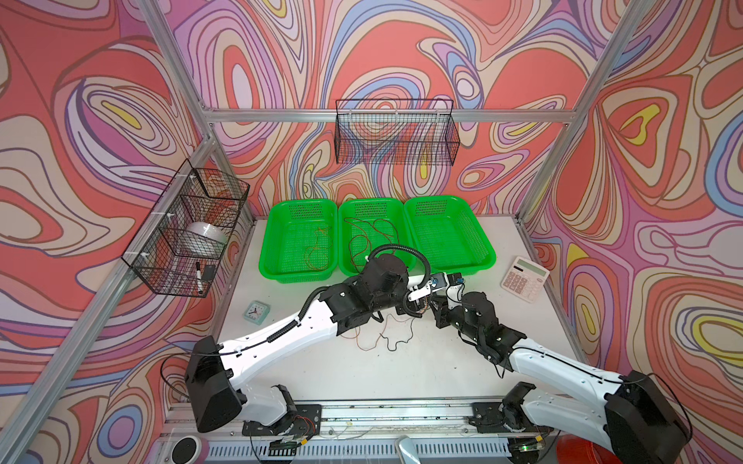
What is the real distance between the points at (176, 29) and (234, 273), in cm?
76.5
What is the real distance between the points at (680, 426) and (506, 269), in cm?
66.0
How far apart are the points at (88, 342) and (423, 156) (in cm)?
103.3
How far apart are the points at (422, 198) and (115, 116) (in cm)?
95.5
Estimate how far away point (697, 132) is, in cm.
58.9
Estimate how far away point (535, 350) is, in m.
0.567
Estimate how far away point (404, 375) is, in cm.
82.7
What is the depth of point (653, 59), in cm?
69.2
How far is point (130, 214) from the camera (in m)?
0.653
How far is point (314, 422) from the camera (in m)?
0.733
